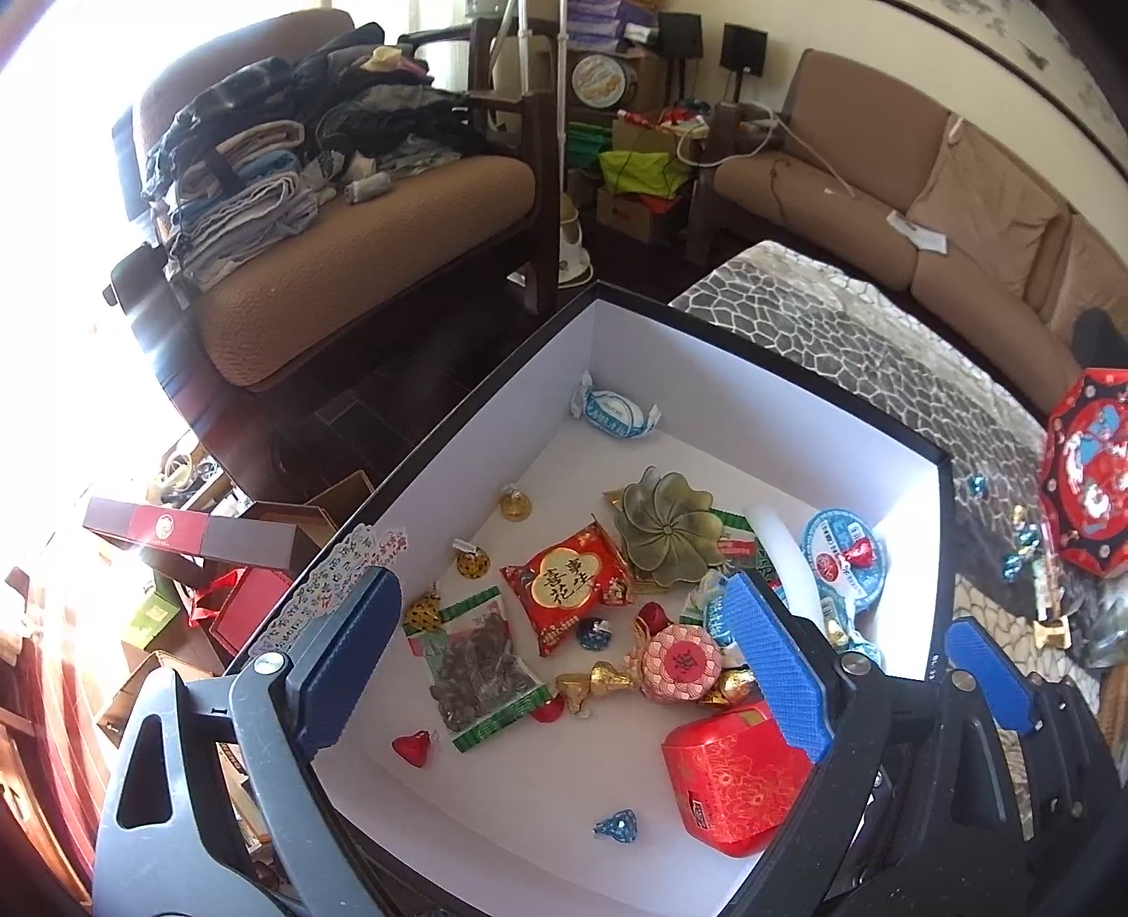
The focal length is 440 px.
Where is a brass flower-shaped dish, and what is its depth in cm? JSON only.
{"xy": [663, 530], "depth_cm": 28.5}
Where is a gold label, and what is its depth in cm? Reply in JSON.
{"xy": [568, 586], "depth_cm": 25.1}
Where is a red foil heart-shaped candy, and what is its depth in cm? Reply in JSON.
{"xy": [413, 746], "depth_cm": 19.7}
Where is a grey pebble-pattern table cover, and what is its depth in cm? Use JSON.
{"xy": [882, 367], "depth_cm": 43.7}
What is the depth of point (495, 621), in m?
0.248
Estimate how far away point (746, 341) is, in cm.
26.2
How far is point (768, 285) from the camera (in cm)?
52.2
